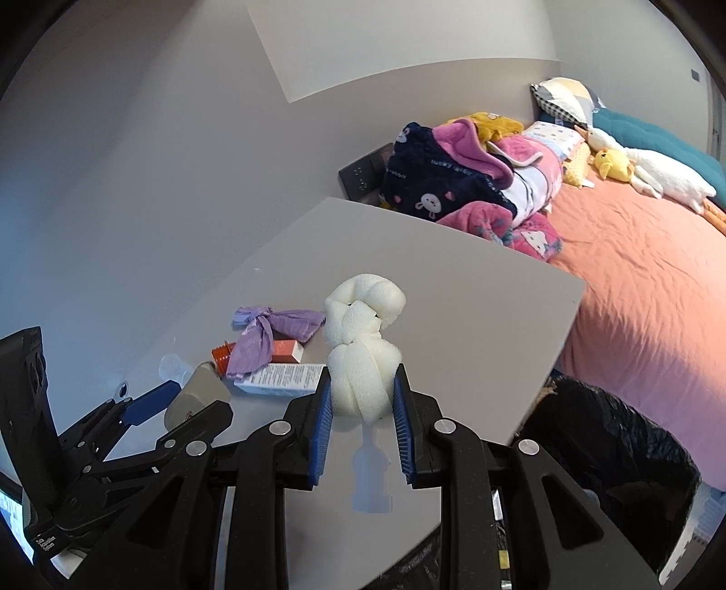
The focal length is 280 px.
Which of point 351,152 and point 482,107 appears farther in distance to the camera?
point 482,107

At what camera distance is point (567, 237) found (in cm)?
64.1

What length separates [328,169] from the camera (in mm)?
532

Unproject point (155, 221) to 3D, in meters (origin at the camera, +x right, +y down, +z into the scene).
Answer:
(-0.343, -0.138, 0.351)

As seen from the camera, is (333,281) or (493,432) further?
(333,281)

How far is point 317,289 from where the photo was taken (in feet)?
1.223

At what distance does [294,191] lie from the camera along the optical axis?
0.505m

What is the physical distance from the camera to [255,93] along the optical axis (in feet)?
1.165

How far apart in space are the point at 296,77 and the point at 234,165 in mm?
212

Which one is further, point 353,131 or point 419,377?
point 353,131

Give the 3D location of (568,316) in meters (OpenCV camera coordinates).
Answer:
(0.213, 0.011, 0.232)

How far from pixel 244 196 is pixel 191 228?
11.1 centimetres

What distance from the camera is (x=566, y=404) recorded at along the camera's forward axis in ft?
0.895

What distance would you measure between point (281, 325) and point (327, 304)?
20.2 centimetres

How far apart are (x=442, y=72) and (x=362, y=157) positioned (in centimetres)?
42.6

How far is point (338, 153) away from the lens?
1.730ft

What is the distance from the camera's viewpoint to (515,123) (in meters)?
0.627

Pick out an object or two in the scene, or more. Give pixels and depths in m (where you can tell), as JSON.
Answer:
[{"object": "grey tabletop", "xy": [477, 318], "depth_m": 0.270}, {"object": "black plastic-lined trash bin", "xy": [608, 459]}, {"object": "knotted white foam strip", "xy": [363, 345], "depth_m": 0.121}]
